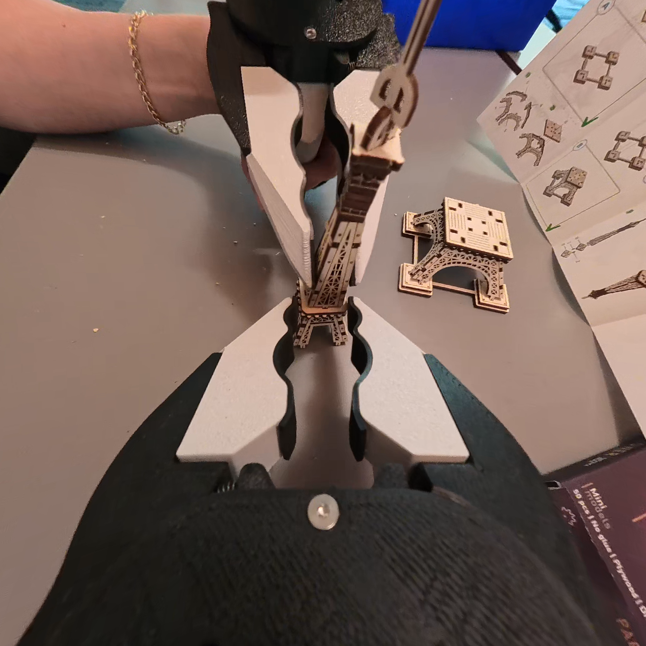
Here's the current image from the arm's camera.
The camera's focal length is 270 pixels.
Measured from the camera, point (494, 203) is 266 mm away.
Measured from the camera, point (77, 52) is 197 mm away.
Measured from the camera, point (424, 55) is 417 mm away.
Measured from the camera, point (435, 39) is 426 mm away.
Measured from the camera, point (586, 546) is 126 mm away.
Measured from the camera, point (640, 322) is 187 mm away.
